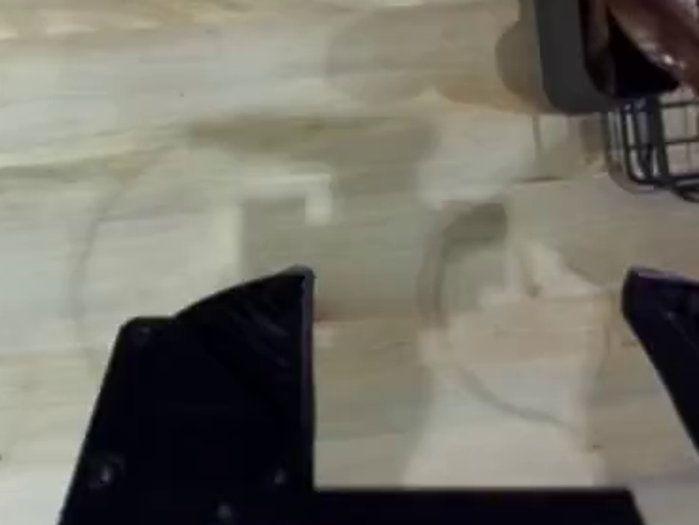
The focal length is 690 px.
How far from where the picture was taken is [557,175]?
53.5 centimetres

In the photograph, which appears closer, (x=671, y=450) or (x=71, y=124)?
(x=71, y=124)

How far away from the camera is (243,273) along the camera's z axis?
514mm

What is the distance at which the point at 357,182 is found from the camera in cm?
52.1

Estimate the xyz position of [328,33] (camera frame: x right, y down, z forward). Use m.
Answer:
(-0.016, -0.172, 0.513)

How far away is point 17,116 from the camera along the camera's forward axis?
0.494 meters

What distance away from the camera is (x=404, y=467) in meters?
0.537

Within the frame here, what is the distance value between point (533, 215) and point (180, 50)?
29.3 centimetres

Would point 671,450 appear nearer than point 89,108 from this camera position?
No

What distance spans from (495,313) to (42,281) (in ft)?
1.122

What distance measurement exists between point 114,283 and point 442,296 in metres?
0.247

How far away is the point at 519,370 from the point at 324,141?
0.758 feet

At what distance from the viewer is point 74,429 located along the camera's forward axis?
0.512 metres

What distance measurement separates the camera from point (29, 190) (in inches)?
19.57

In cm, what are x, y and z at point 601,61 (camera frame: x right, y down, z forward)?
(14.5, -11.6, 40.4)

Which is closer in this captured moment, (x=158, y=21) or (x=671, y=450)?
(x=158, y=21)

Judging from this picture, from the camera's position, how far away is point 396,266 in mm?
527

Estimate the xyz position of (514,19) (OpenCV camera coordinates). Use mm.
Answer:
(125, -184, 527)

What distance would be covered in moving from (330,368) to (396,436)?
0.242ft

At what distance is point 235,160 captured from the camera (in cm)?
51.1

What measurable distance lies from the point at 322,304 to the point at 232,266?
74 millimetres
